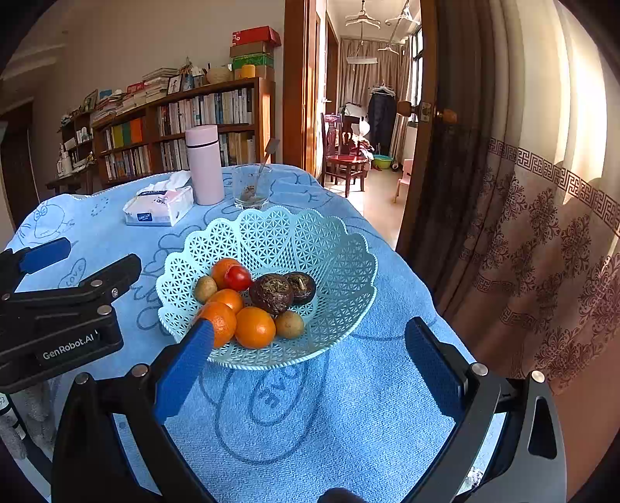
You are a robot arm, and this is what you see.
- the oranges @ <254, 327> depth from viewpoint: 183 mm
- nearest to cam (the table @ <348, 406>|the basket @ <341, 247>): the table
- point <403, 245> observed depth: 732 mm
